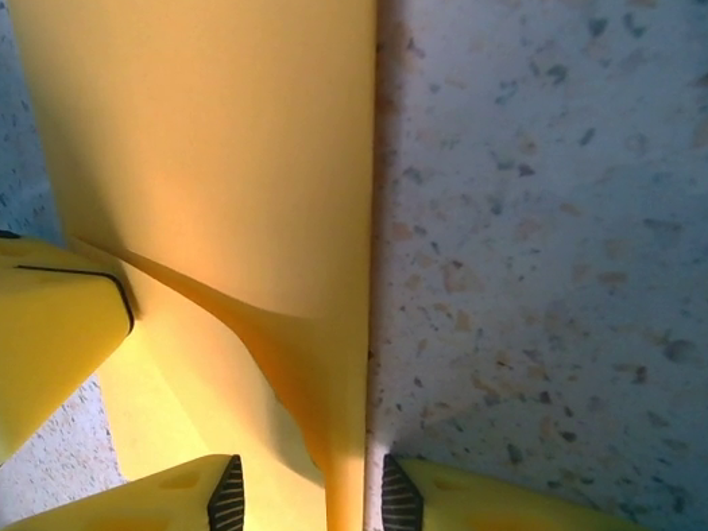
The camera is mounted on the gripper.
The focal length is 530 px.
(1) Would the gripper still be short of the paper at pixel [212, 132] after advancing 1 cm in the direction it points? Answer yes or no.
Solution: Yes
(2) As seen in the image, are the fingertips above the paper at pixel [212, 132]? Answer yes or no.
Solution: No
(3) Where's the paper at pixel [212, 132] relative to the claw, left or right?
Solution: Left
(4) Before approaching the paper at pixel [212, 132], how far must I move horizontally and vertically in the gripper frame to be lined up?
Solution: Left: 1.7 cm, up: 5.6 cm
